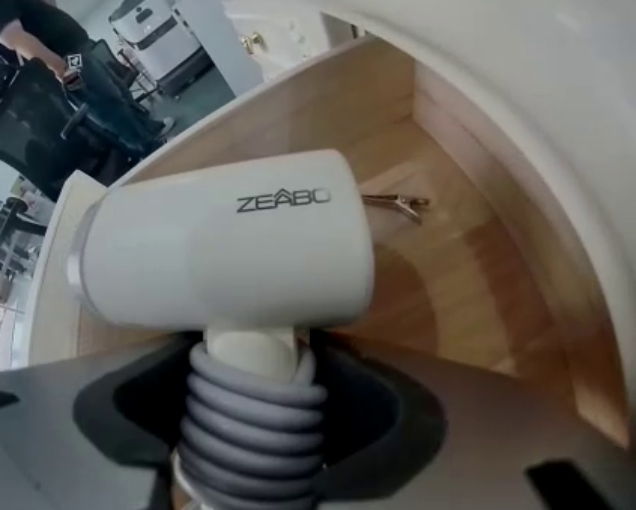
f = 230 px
Tell me the distance between the camera and the point at (125, 151). Answer: 683 millimetres
Depth estimate for the white hair dryer at (226, 258), please. Answer: 62 millimetres
How distant is the open wooden drawer at (459, 265) from the point at (239, 273)? Answer: 130 millimetres
Camera distance of the small hair clip at (397, 203)? Answer: 150 millimetres
